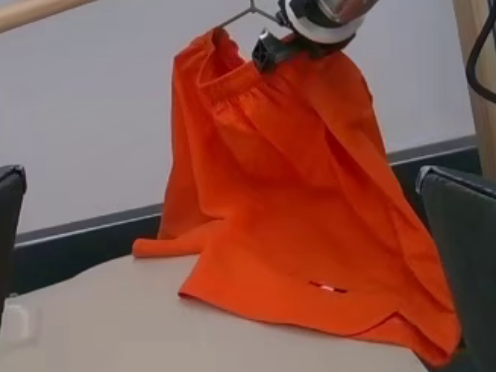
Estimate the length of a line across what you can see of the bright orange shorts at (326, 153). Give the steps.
True span ~ 25.0 cm
Edge pixels: (289, 326), (347, 57)
Span in the image = sqrt((347 - 289)**2 + (326 - 57)**2) = 275 px
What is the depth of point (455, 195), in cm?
9.5
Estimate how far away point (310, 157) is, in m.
0.615
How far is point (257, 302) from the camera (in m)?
0.548
